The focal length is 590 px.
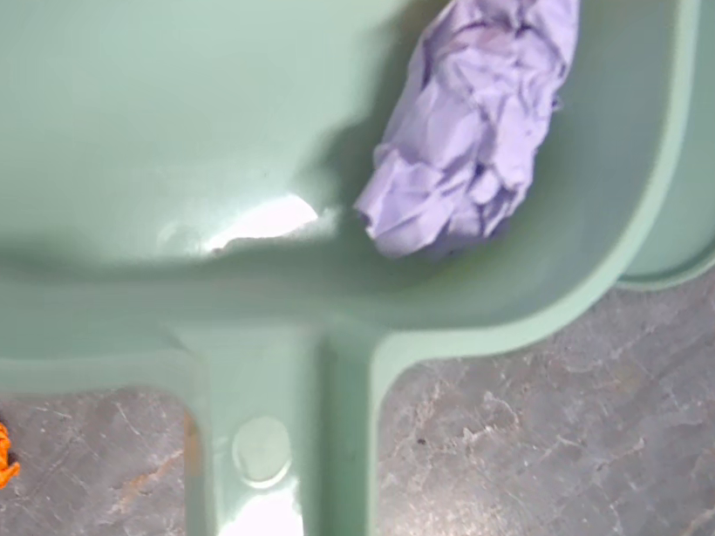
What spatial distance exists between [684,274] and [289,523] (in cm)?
23.0

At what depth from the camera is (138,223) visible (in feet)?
0.318

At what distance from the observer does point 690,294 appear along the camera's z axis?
44.2 cm

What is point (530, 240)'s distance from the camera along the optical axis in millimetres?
119

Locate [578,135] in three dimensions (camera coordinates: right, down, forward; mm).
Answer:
(37, -21, 125)

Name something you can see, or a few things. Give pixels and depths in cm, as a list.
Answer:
- pale lavender wad (474, 105): 12.0 cm
- mint-green plastic dustpan (25, 60): 8.6 cm

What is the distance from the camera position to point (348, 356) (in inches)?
3.50

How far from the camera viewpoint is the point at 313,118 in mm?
111

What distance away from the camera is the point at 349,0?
111 mm

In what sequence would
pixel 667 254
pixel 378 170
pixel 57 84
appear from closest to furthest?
1. pixel 57 84
2. pixel 378 170
3. pixel 667 254

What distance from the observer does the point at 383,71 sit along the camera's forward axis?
0.116 m

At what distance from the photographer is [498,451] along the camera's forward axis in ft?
1.305

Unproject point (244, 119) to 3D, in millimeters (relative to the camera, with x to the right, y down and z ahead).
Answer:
(-20, -24, 105)

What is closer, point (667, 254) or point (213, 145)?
point (213, 145)

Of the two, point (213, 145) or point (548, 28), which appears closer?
point (213, 145)

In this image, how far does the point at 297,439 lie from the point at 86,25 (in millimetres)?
69

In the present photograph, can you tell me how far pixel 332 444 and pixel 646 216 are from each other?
6.1cm

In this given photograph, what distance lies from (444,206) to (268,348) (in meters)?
0.045
